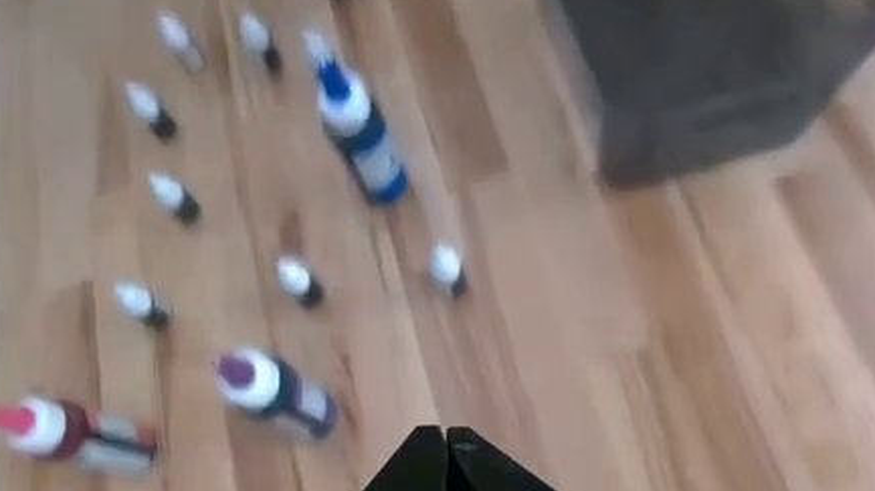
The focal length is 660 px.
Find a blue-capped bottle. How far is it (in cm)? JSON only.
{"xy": [356, 126], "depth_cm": 35.6}
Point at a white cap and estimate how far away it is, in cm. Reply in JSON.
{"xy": [292, 273], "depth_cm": 38.9}
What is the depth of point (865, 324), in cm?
34.0
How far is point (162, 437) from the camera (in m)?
0.42
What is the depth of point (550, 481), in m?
0.35
